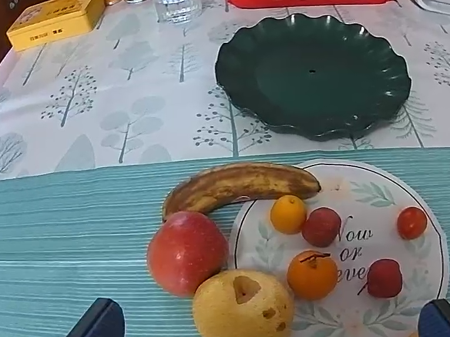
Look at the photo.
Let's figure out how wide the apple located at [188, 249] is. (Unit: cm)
The apple located at [188, 249]: about 6.3 cm.
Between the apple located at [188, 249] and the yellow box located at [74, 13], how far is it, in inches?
About 20.2 in apart.
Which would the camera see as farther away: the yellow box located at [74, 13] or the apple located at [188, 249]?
The yellow box is the more distant one.
